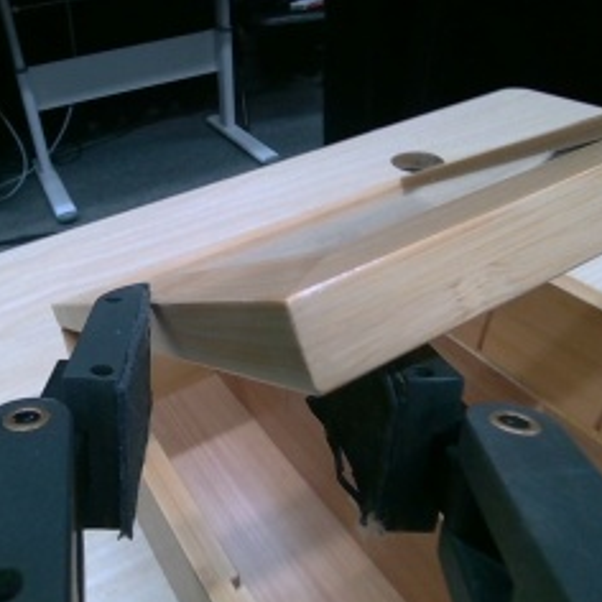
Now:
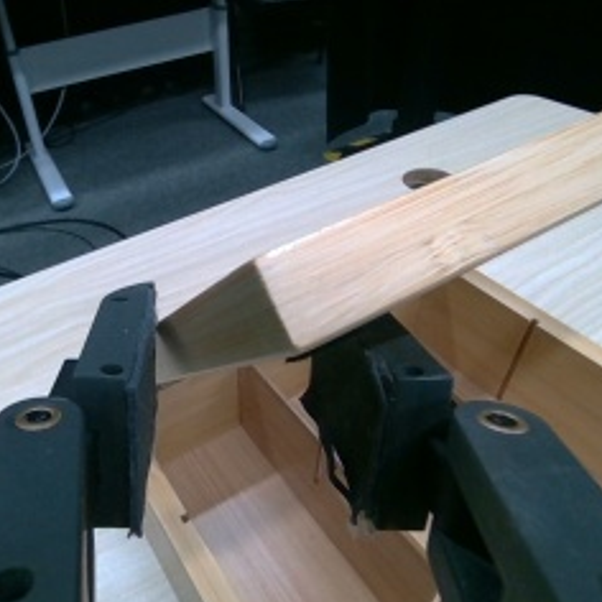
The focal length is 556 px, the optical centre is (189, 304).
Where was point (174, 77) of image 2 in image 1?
[180, 99]
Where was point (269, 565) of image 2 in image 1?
[239, 501]
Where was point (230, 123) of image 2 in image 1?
[234, 141]
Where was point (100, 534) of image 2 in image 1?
hidden
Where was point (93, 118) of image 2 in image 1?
[99, 137]
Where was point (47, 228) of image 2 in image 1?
hidden
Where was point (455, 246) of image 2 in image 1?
moved
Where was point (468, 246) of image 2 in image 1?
moved
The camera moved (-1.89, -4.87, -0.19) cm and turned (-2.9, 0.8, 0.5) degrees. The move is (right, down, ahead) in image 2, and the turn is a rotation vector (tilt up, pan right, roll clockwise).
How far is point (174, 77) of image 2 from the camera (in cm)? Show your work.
In image 1: (180, 99)
Lens distortion: small
Corrected for the turn = (180, 99) rotated by (2.9, -0.8, -0.5) degrees = (170, 66)
Disparity in y = 66 - 77 = -11 px
Pixels from centre = 66 - 304 = -238 px
Depth = (focal length · move down - pixels from centre · move ahead) / disparity = (556 · (-4.87) - (-238) · (-0.19)) / (-11) = (-2707.72 - 45.22) / (-11) = -2752.94 / (-11) = 250.3 cm
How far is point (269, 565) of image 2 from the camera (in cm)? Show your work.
In image 1: (239, 501)
Lens distortion: small
Corrected for the turn = (239, 501) rotated by (2.9, -0.8, -0.5) degrees = (232, 469)
Disparity in y = 469 - 565 = -96 px
Pixels from centre = 469 - 304 = 165 px
Depth = (focal length · move down - pixels from centre · move ahead) / disparity = (556 · (-4.87) - 165 · (-0.19)) / (-96) = (-2707.72 - (-31.35)) / (-96) = -2676.37 / (-96) = 27.9 cm
